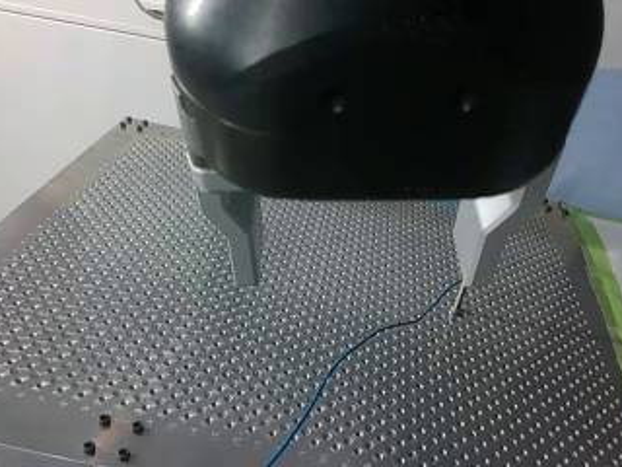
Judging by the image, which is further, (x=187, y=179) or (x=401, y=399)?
(x=187, y=179)

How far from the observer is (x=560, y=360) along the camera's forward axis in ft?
2.266

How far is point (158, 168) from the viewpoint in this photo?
0.957 m

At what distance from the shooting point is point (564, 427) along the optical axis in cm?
60.1

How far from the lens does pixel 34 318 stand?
0.621 meters

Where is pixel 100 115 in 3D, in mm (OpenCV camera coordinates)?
(-572, -318, 1623)

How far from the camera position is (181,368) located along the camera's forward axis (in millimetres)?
590

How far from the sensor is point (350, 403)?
0.584 metres

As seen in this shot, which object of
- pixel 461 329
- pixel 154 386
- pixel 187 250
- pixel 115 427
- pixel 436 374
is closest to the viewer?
pixel 115 427

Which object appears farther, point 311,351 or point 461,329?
point 461,329

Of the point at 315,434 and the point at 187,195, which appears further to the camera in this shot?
the point at 187,195

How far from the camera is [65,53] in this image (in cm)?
154.4

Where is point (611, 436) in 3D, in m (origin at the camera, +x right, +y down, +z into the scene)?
(0.307, 0.208, 0.598)

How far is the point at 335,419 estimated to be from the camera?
563 millimetres

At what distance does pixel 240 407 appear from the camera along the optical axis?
0.558 meters

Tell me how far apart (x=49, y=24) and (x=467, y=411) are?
4.636ft

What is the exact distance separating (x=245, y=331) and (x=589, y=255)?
22.81 inches

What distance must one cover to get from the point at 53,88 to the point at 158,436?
1338 mm

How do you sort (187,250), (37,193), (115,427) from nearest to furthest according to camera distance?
(115,427), (187,250), (37,193)

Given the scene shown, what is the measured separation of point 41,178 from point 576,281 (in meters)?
1.495

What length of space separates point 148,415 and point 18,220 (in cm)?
37.4

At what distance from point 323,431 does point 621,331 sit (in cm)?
44.4

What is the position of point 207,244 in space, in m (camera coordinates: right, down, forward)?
(-0.139, 0.014, 0.790)
